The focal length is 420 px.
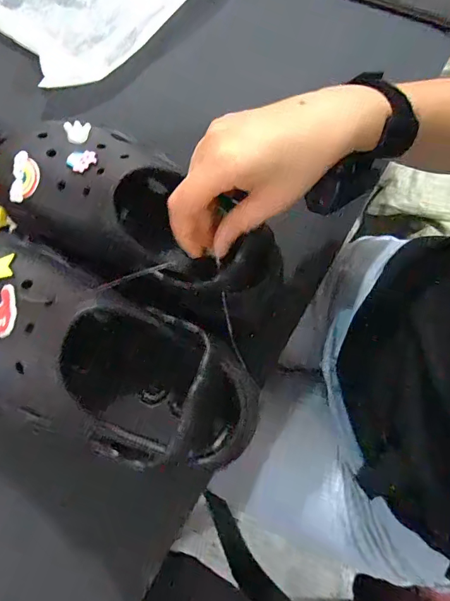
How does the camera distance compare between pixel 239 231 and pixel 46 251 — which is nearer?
pixel 239 231

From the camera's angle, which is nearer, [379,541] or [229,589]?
[379,541]

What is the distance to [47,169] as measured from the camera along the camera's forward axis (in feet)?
1.023

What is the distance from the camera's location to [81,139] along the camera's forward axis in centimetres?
32.6

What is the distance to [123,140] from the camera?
0.341 meters

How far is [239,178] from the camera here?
0.242m

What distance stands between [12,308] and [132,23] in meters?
0.337

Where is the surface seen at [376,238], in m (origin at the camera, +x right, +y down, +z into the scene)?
(0.209, -0.093, 0.585)

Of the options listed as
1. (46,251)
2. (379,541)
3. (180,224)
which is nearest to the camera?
(180,224)

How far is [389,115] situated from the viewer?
0.843 feet

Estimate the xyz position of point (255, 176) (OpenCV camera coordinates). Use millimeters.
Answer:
(18, -76, 244)

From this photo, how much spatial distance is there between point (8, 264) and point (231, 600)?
58.2 cm

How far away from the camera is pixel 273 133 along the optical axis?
0.783ft

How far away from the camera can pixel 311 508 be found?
0.524 m

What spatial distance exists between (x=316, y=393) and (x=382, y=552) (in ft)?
0.512

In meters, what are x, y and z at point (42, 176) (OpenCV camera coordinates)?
(-0.143, -0.098, 0.312)

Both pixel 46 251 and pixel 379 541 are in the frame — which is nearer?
pixel 46 251

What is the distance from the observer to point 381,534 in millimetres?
502

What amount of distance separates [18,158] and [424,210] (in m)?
0.698

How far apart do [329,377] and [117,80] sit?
418 millimetres

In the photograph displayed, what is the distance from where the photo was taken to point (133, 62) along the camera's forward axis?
0.408 metres

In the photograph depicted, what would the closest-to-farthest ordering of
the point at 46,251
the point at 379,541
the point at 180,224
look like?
the point at 180,224
the point at 46,251
the point at 379,541

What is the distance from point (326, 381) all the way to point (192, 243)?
326 millimetres
